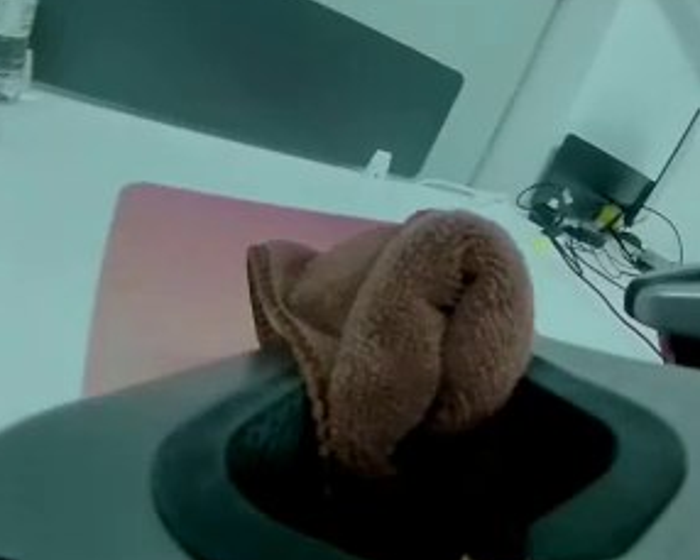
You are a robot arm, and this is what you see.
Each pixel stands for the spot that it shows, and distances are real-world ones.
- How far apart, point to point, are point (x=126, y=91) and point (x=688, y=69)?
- 75.4 inches
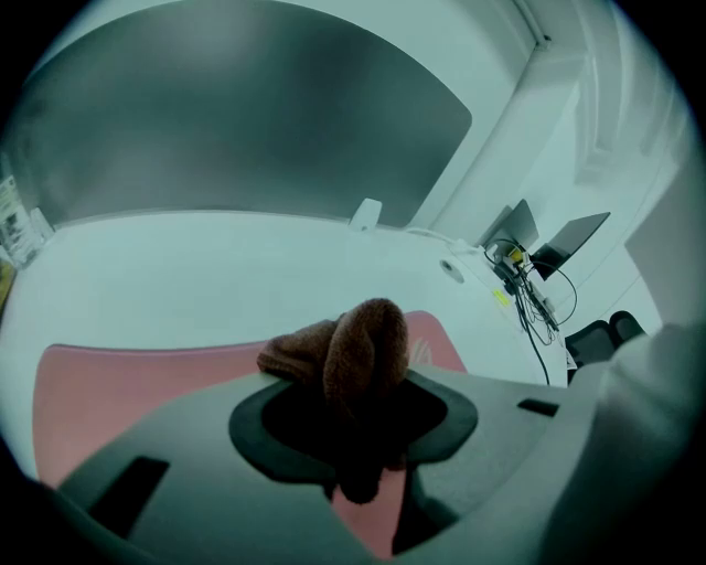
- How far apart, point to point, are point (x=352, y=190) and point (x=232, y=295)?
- 7.8 inches
